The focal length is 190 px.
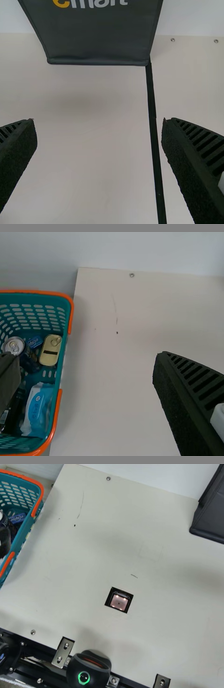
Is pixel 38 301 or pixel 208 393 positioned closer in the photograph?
pixel 208 393

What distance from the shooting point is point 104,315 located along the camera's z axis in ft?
1.673

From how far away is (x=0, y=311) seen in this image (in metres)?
0.512

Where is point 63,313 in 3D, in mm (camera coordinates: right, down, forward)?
(-140, -87, 523)

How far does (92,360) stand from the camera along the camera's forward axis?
0.454 meters

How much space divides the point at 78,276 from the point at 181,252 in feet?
0.993

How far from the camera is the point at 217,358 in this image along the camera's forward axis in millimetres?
481

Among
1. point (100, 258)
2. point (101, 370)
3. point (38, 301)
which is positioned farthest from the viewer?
point (100, 258)

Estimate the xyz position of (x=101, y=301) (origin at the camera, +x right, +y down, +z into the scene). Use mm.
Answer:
(-31, -120, 527)

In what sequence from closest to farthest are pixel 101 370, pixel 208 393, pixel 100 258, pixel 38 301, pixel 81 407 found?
pixel 208 393, pixel 81 407, pixel 101 370, pixel 38 301, pixel 100 258

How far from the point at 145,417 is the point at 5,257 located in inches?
23.07

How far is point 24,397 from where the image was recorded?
0.508 m

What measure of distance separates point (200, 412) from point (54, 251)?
1.856 ft

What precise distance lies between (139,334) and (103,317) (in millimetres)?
106

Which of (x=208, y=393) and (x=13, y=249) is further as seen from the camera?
(x=13, y=249)

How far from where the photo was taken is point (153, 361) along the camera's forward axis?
1.525ft

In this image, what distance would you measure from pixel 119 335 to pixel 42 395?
10.16 inches

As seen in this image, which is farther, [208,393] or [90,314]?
[90,314]

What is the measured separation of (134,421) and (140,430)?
0.068ft

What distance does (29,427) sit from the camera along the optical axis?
1.504ft

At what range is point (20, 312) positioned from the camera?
0.533 meters

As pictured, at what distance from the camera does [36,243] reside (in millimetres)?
492

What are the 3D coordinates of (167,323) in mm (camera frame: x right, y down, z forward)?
(148, -55, 512)
